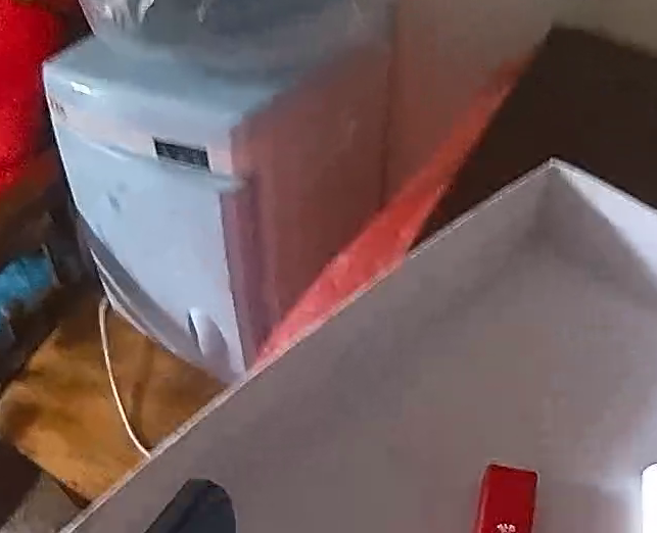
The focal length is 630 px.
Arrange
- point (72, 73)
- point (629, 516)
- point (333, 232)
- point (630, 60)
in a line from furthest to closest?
point (333, 232), point (72, 73), point (630, 60), point (629, 516)

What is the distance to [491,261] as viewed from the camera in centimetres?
26.1

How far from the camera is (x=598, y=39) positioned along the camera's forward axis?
0.486m

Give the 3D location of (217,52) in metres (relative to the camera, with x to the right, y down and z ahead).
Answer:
(-0.094, -0.167, 0.474)

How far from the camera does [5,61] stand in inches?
28.81

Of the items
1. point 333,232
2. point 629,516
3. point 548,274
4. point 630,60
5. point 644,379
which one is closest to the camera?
point 629,516

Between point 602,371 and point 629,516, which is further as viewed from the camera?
point 602,371

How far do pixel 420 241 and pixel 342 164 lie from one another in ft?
1.107

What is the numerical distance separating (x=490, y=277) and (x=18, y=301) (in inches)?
26.30

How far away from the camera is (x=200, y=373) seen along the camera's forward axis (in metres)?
0.715

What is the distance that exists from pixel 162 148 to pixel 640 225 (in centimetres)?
38.4

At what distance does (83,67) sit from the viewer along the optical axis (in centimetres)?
53.2

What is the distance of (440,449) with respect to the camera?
210 millimetres

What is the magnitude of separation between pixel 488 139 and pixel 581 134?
6.4cm

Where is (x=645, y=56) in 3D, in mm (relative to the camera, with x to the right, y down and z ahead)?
(258, -186, 466)

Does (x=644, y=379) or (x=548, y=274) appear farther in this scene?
(x=548, y=274)

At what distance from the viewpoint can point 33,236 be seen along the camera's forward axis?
688 mm

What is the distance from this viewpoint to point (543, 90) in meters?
0.406

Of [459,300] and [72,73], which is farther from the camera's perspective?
[72,73]

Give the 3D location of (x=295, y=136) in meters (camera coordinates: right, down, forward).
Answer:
(-0.030, -0.110, 0.528)

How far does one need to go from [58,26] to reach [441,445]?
2.375 ft

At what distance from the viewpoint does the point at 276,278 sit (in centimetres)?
58.5

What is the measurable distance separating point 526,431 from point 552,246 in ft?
0.326
